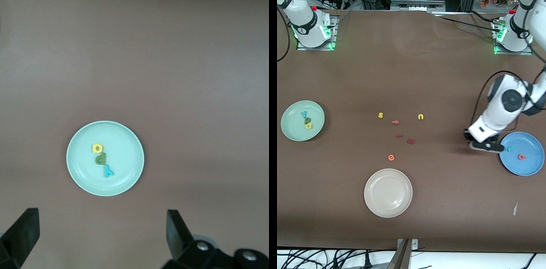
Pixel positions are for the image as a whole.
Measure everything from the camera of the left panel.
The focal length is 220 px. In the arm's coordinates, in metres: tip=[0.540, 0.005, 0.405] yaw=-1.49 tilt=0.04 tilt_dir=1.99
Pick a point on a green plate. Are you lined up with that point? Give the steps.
Green plate: pixel (126, 147)
Where the gripper would land: (119, 138)
Gap right in the image ≈ 0.017 m
Gap up in the image ≈ -0.023 m
Image right, in the arm's axes = (cos(yaw), sin(yaw)) = (cos(-1.49), sin(-1.49)) = (0.081, -0.997)
Image up, in the arm's axes = (-sin(yaw), cos(yaw)) = (0.997, 0.081)
Move = gap right · image right + gap up · image up = 0.017 · (0.081, -0.997) + (-0.023) · (0.997, 0.081) = (-0.022, -0.019) m
Target = tip + move = (0.540, 0.005) + (-0.022, -0.019) = (0.518, -0.014) m
Distance to move = √((-0.022)² + (-0.019)²) = 0.029 m
Lined up (within 0.02 m)? 0.029 ≥ 0.02, so no
